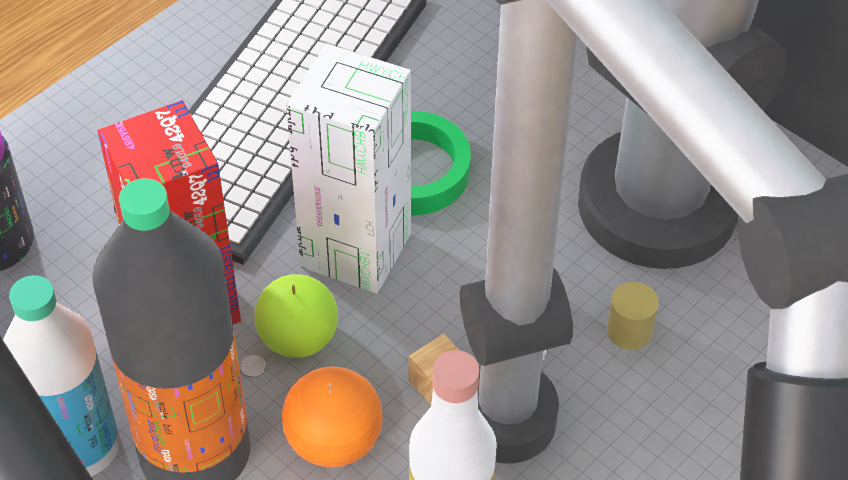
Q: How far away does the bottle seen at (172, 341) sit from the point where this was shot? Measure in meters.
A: 1.08 m
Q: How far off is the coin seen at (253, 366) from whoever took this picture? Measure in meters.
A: 1.31 m
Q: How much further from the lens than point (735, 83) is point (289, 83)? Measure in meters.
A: 0.64 m
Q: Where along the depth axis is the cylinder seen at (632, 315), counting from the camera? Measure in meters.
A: 1.30 m
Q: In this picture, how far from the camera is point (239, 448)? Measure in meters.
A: 1.23 m
